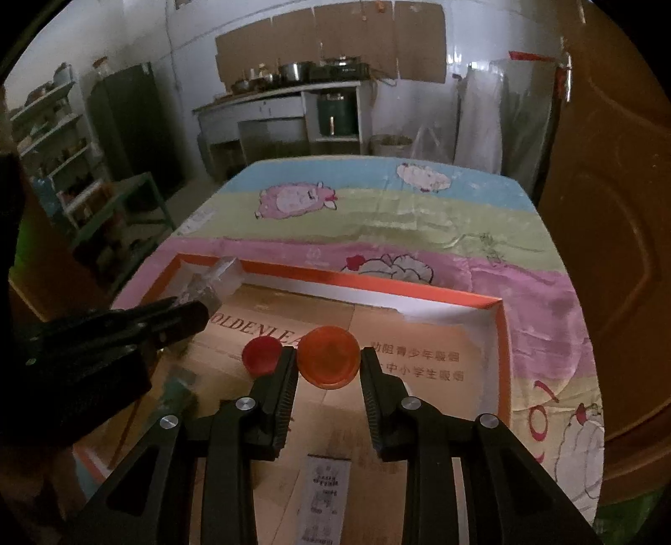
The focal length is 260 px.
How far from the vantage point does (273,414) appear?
0.244 ft

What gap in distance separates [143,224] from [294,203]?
1.903 metres

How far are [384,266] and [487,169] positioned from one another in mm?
1137

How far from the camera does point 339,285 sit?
0.195 metres

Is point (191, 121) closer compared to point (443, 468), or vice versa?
point (443, 468)

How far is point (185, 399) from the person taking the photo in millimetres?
152

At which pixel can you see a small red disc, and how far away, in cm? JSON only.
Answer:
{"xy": [261, 355], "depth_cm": 16.8}

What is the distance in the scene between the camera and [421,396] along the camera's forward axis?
0.483ft

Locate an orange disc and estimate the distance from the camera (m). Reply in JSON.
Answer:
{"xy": [328, 357], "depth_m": 0.115}

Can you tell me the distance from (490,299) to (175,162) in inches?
114.17

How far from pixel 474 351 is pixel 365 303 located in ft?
0.299

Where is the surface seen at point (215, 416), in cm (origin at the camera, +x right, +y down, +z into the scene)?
(-3.7, 4.1, 7.0)

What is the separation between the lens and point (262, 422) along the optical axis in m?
0.073

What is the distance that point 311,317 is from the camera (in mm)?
201

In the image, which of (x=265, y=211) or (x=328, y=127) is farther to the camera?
(x=328, y=127)

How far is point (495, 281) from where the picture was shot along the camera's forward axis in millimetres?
209

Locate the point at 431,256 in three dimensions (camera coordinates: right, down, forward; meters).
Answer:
(0.097, -0.030, 0.237)

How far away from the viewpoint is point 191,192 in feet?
6.637

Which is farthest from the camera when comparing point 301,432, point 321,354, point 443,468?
point 301,432
